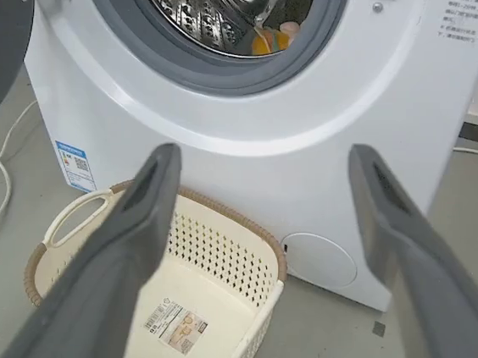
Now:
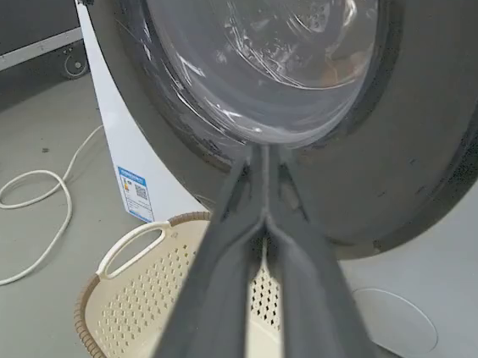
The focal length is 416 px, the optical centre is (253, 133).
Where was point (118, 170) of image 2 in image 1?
[56, 145]
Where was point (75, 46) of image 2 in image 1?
hidden
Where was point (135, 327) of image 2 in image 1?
hidden
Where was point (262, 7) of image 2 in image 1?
out of view
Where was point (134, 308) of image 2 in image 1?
hidden
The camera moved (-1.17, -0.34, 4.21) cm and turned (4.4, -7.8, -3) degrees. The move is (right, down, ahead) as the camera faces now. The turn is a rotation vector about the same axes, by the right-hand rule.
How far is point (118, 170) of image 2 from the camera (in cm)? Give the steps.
In image 1: (56, 145)
Lens distortion: small
Without the rotation = (56, 145) rotated by (-4.4, 7.8, 3) degrees = (120, 167)
Disparity in y = 167 − 170 = -3 px, too small to triangulate
Depth ≈ 72.4 cm
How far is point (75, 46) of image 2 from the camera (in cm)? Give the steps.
In image 1: hidden, so can't triangulate
Depth ≈ 135.5 cm
